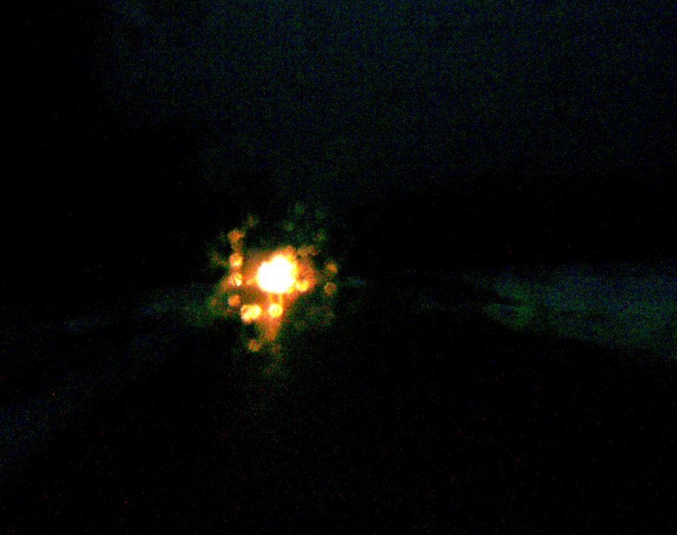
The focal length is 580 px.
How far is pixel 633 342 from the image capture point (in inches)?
573

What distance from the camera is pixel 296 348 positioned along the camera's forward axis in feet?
38.6

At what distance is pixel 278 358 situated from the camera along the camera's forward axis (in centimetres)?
1034

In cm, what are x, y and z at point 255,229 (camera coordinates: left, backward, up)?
(1141, -7597, 505)

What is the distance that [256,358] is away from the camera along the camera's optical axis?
35.4 feet

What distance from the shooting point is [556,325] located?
18.6 metres

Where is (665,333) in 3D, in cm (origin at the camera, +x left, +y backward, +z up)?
(-742, -1442, -153)

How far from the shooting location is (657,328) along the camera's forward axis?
15.1 metres

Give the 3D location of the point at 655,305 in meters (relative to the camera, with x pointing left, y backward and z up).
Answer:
(-9.27, -18.59, -1.12)

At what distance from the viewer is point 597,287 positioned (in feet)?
82.0

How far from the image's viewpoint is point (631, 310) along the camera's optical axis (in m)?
18.5

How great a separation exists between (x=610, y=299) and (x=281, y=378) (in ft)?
52.3

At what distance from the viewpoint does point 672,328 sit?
15481 mm
